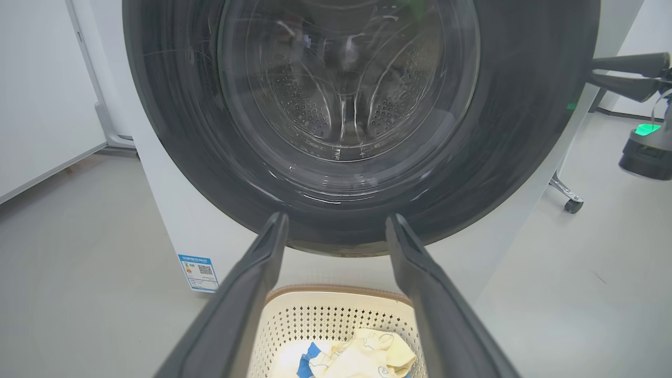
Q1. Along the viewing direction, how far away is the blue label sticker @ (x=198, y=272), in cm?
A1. 50.1 centimeters.

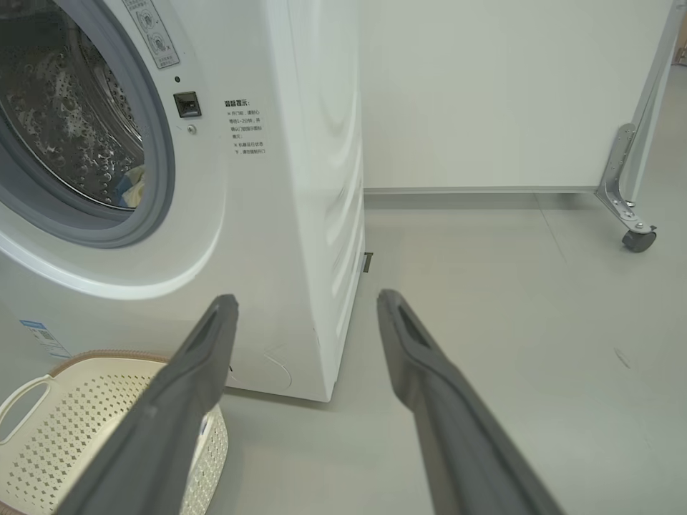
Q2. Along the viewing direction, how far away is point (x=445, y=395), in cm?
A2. 7.9 centimeters.

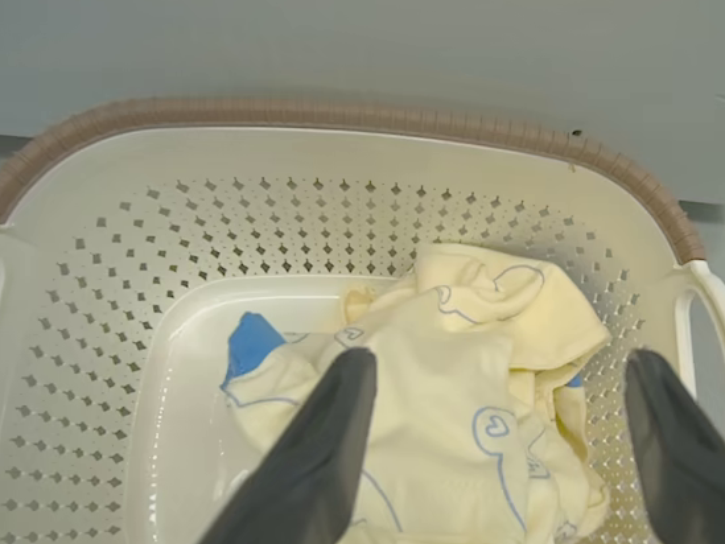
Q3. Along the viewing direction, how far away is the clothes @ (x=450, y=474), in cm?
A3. 21.8 centimeters.

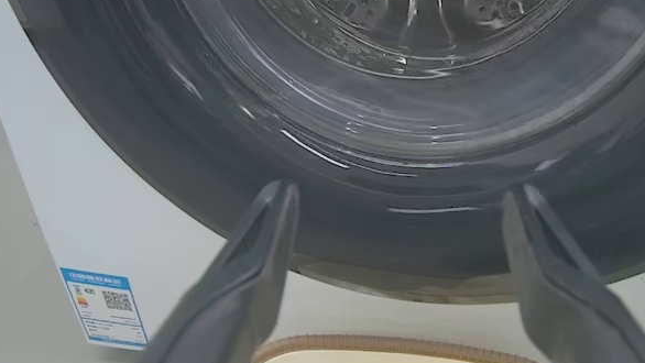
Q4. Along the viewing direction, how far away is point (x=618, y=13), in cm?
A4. 29.7 centimeters.

